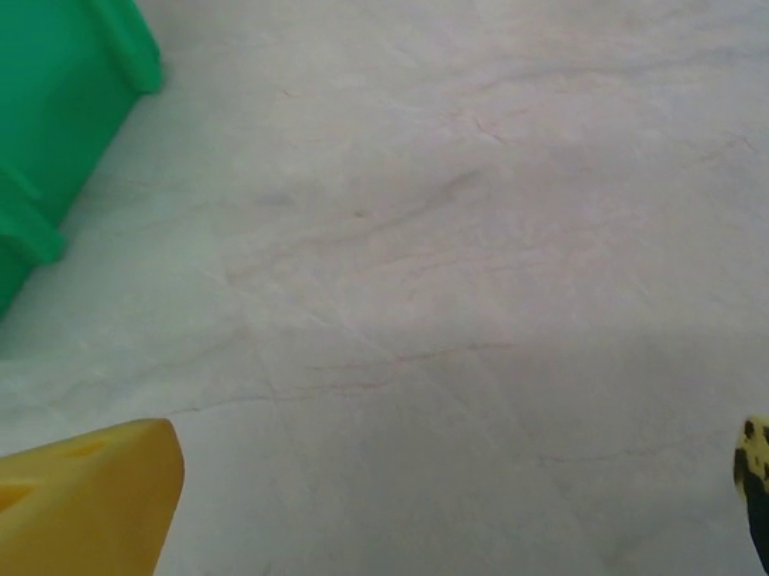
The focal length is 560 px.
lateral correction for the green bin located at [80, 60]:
Left.
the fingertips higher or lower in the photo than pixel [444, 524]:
Higher.
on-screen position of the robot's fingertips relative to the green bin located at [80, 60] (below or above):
Below.
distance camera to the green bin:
205 mm.
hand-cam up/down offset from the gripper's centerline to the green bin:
Up: 41 mm.
